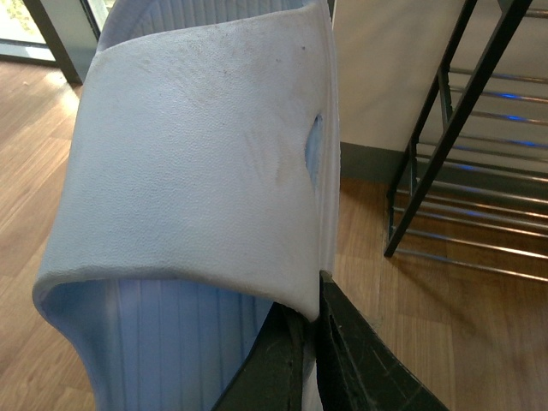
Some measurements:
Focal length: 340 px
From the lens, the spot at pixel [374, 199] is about 81.8 cm away.
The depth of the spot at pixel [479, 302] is 66.8 cm.
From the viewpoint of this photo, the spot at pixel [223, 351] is 12.0 cm away.
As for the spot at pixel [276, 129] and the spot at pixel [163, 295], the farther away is the spot at pixel [163, 295].
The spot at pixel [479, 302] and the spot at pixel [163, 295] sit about 71.9 cm from each other.
